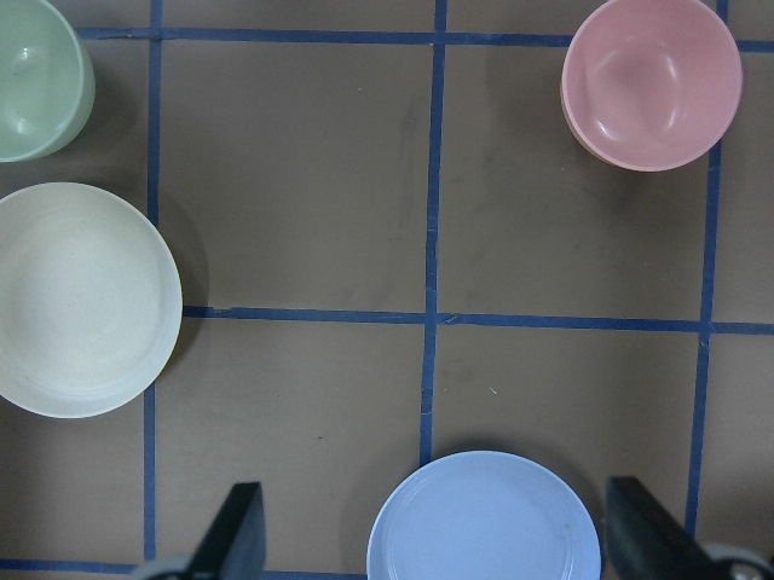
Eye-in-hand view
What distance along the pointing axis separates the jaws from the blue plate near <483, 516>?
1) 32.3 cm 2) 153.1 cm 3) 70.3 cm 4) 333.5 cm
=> 1) 32.3 cm
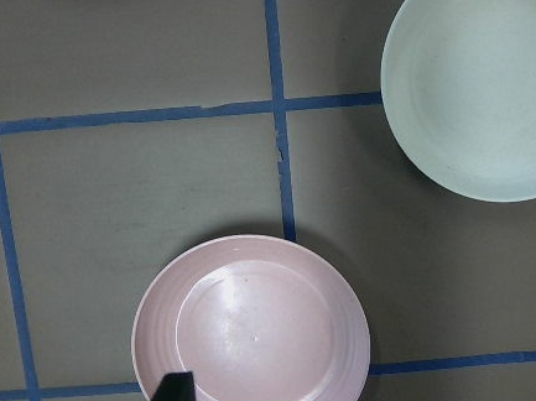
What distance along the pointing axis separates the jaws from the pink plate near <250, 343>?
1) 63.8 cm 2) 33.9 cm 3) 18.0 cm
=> 2) 33.9 cm
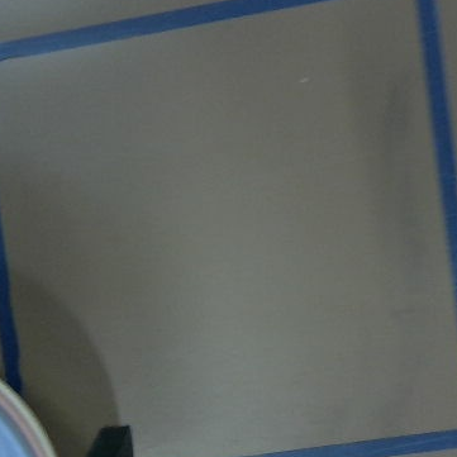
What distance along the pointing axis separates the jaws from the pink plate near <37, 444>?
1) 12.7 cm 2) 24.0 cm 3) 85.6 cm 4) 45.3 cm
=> 1) 12.7 cm
